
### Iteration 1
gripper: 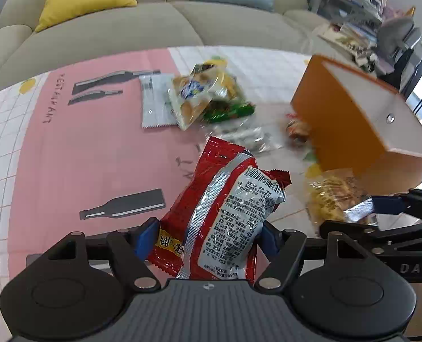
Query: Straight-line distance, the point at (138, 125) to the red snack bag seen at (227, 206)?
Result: Approximately 21.4 cm.

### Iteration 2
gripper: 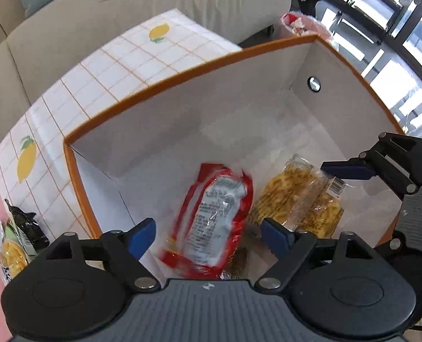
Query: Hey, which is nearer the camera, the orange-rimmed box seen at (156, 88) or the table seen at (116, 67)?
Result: Pretty sure it's the orange-rimmed box.
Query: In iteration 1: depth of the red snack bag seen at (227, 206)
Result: The depth is 12.1 cm.
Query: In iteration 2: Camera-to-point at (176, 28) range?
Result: 34.1 cm or so.
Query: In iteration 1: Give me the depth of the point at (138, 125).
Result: Around 28.2 cm.
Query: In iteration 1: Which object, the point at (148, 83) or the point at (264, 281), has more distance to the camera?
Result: The point at (148, 83) is the more distant one.
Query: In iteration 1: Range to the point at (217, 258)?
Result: I'd estimate 11.7 cm.
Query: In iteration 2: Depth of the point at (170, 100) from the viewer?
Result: It's roughly 17.4 cm from the lens.
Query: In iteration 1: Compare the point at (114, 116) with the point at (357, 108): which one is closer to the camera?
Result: The point at (357, 108) is nearer.
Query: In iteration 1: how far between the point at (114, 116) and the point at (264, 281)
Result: Best guess: 30.0 cm.
